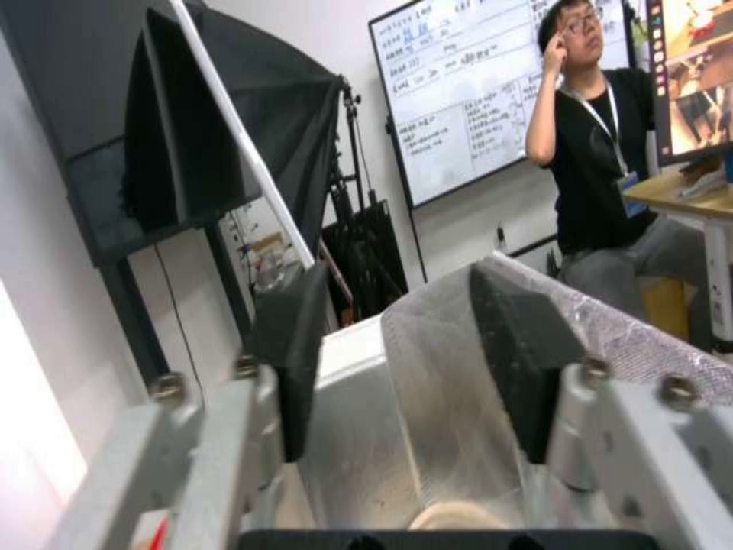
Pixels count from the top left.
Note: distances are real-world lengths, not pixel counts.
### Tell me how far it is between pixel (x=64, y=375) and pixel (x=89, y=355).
around 6.2cm

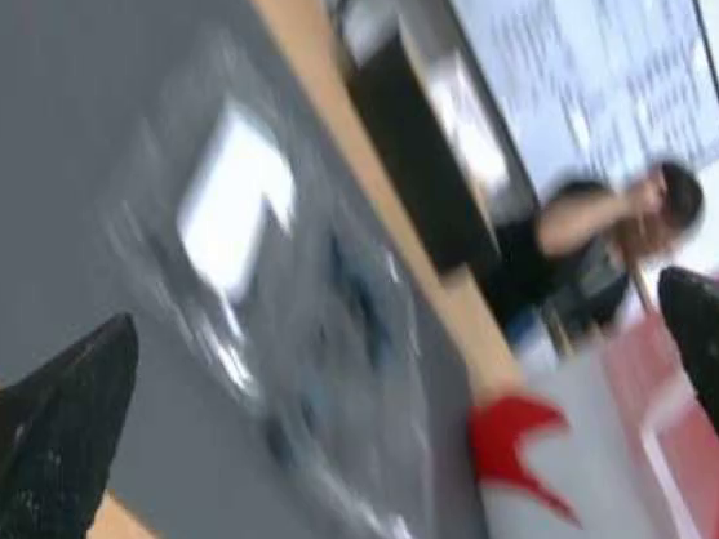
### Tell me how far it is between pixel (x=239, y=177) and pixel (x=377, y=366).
around 15.8cm

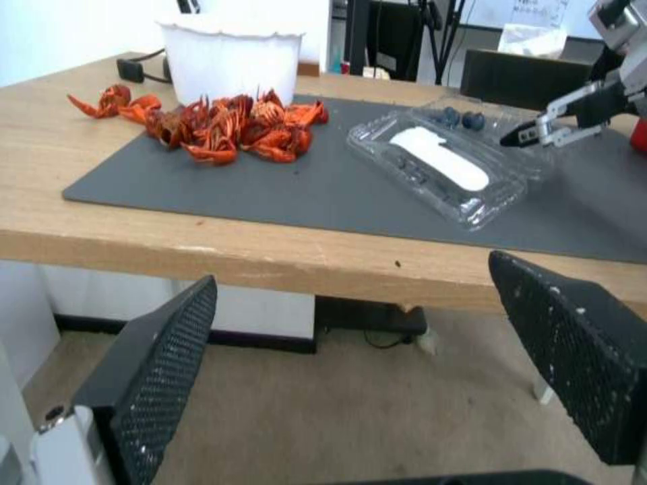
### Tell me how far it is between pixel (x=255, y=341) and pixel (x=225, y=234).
around 103.4cm

